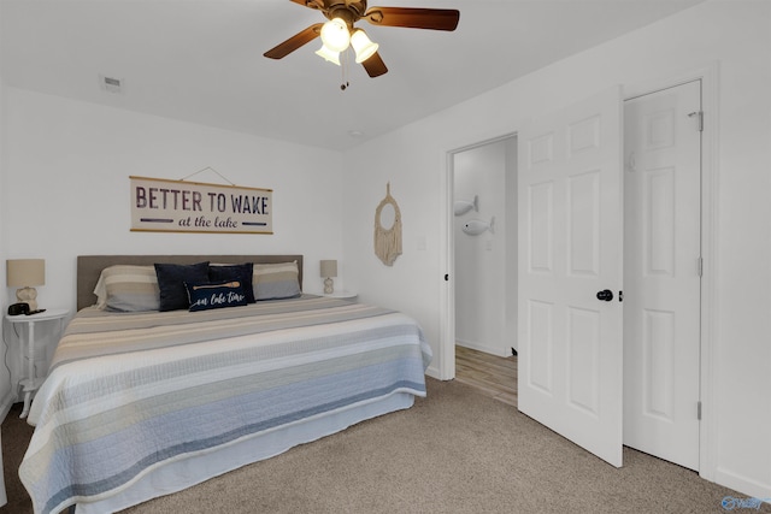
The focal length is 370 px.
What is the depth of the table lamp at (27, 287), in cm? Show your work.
Edges: (30, 258), (31, 310)
True size ~ 38.3 cm
Size in the image = sqrt((31 - 30)**2 + (310 - 258)**2) = 52 px
Depth = focal length * true size / size in the image = 370 * 38.3 / 52 = 272.5 cm
